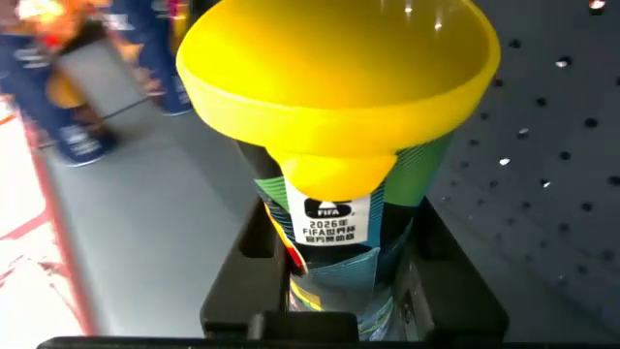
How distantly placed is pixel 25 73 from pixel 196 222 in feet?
0.653

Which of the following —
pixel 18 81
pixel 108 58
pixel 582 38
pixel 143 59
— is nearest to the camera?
pixel 582 38

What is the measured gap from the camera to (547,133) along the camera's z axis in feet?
0.677

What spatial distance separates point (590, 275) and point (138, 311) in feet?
1.102

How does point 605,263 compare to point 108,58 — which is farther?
point 108,58

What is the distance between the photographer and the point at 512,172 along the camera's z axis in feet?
0.776

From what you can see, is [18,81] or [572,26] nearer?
[572,26]

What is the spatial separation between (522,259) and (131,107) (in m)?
0.485

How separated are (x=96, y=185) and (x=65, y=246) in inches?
2.83

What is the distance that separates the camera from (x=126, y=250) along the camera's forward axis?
29.4 centimetres

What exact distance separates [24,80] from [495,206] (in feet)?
1.385

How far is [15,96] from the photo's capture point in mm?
293

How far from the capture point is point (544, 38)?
18.6 cm

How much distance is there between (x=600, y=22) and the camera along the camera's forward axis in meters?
0.164

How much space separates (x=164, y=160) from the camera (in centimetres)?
36.6

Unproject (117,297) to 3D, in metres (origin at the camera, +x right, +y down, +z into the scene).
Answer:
(-0.161, 0.102, 0.265)

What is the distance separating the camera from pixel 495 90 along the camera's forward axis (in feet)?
0.729

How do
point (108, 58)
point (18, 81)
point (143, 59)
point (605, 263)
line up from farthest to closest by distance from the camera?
point (108, 58) > point (143, 59) > point (18, 81) > point (605, 263)

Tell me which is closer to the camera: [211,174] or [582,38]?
[582,38]

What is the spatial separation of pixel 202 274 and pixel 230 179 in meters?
0.105

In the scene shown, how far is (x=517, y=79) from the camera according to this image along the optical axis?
20.8cm

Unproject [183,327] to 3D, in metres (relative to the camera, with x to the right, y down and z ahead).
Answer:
(-0.099, 0.119, 0.247)

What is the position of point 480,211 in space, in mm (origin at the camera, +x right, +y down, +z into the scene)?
(144, 32, 271)
